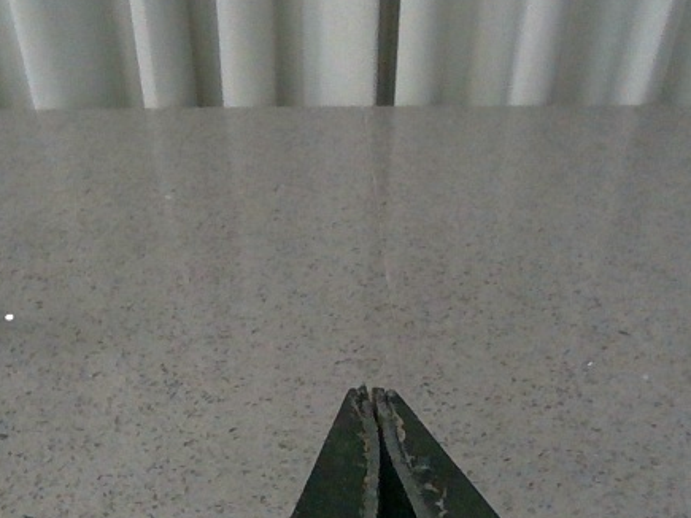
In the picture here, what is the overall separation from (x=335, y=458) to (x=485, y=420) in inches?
8.89

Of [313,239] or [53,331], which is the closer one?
[53,331]

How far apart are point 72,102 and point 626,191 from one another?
21.25 inches

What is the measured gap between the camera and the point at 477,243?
0.423 meters

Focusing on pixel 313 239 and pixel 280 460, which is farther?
pixel 313 239

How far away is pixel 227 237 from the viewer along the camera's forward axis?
421 millimetres

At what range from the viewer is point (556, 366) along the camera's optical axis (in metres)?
0.324

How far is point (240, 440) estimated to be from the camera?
27.4 cm

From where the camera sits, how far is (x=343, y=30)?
62.3cm

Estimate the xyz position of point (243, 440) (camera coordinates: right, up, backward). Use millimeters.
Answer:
(-45, -80, -275)

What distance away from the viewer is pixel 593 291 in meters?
0.381

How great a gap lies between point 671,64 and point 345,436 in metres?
0.713

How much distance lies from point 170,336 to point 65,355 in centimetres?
5.4

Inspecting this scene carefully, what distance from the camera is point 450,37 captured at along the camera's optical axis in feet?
2.095

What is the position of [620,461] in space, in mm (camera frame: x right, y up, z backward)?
(116, -86, -275)

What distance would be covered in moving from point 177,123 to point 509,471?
1.521ft

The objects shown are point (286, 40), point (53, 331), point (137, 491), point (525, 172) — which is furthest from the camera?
point (286, 40)

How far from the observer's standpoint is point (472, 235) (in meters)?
0.431

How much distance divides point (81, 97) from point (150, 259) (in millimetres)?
351

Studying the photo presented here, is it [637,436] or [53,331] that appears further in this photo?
[53,331]

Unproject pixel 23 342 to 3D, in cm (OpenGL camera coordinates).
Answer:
(-17.2, -4.4, -32.3)

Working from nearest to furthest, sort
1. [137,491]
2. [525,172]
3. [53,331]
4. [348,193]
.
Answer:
[137,491], [53,331], [348,193], [525,172]

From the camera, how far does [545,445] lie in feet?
0.920
